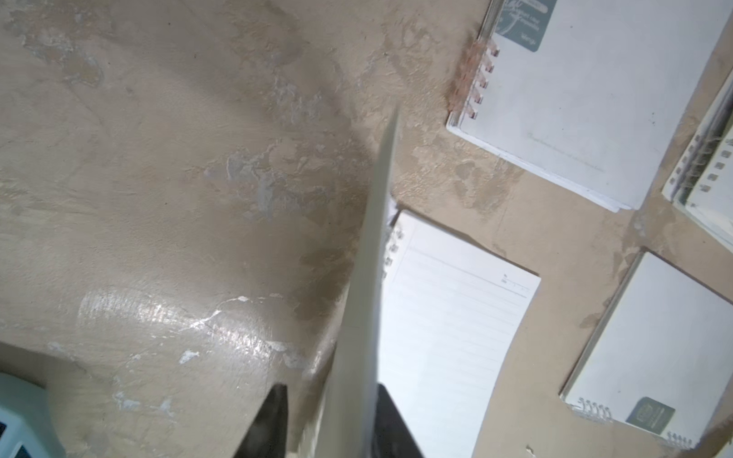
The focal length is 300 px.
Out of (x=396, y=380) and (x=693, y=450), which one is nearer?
(x=396, y=380)

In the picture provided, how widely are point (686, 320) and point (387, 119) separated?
0.38 m

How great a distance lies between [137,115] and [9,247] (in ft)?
0.32

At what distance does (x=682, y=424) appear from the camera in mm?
400

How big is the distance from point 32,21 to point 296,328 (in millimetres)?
209

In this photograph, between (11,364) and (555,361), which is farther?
(555,361)

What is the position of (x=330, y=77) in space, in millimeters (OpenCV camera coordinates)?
(-22, -83, 177)

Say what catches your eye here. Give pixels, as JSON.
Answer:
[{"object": "raised page", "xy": [368, 270]}]

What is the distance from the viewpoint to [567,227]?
270mm

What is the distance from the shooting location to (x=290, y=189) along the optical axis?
0.19 meters

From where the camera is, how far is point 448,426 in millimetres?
280

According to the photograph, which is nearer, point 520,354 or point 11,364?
point 11,364

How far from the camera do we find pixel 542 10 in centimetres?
20.8

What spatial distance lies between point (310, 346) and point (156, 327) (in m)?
0.10

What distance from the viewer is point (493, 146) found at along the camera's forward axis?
0.719ft

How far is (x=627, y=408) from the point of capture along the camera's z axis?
35.8 centimetres

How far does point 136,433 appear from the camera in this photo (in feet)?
0.60

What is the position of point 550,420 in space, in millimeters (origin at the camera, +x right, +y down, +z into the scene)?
(177, 175, 322)
